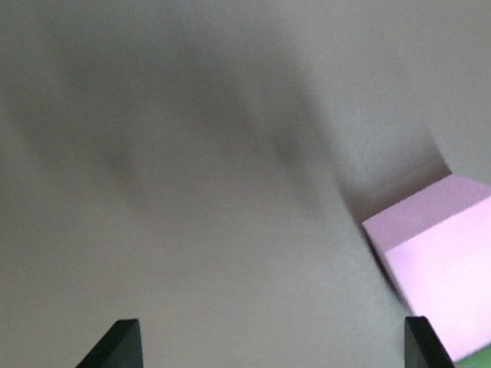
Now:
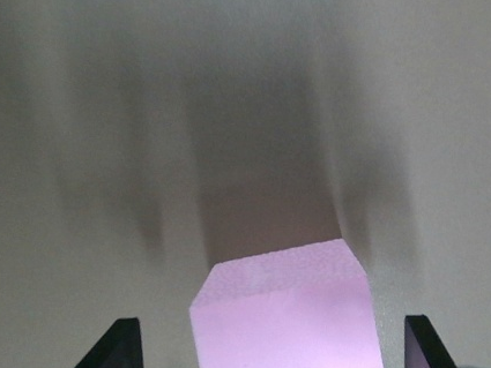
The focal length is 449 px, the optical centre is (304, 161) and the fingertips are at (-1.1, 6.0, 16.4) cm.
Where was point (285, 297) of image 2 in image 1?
[450, 224]
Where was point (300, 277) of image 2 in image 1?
[450, 208]
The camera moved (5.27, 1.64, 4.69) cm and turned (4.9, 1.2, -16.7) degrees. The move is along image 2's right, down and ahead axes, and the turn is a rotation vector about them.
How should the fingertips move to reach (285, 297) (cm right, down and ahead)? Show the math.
Same point in image 1: (450, 224)
Lens distortion: small
With the camera's turn undone = (450, 224) rotated by (-4.9, -1.2, 16.7) degrees = (412, 301)
Shift in x = 412 - 285 = 127 px
Pixels from centre = 412 - 304 = 108 px
Depth = (focal length * move right - pixels from centre * move ahead) / shift = (449 * 5.27 - 108 * 4.69) / 127 = (2366.23 - 506.52) / 127 = 1859.71 / 127 = 14.6 cm
Right of the camera = (x - centre x) * depth / focal length = (285 - 304) * 14.6 / 449 = -0.6 cm
Down from the camera = (y - centre y) * depth / focal length = (297 - 161) * 14.6 / 449 = 4.4 cm
Offset = (right, down, depth) - fingertips = (-0.6, 4.4, 14.6) - (-1.1, 6.0, 16.4) = (0.5, -1.6, -1.8) cm
Between the fingers? maybe
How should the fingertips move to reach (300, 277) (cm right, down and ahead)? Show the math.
Same point in image 1: (450, 208)
Lens distortion: small
With the camera's turn undone = (450, 208) rotated by (-4.9, -1.2, 16.7) degrees = (417, 286)
Shift in x = 417 - 300 = 117 px
Pixels from centre = 417 - 304 = 113 px
Depth = (focal length * move right - pixels from centre * move ahead) / shift = (449 * 5.27 - 113 * 4.69) / 117 = (2366.23 - 529.97) / 117 = 1836.26 / 117 = 15.7 cm
Right of the camera = (x - centre x) * depth / focal length = (300 - 304) * 15.7 / 449 = -0.1 cm
Down from the camera = (y - centre y) * depth / focal length = (277 - 161) * 15.7 / 449 = 4.1 cm
Offset = (right, down, depth) - fingertips = (-0.1, 4.1, 15.7) - (-1.1, 6.0, 16.4) = (1.0, -1.9, -0.7) cm
Between the fingers? no
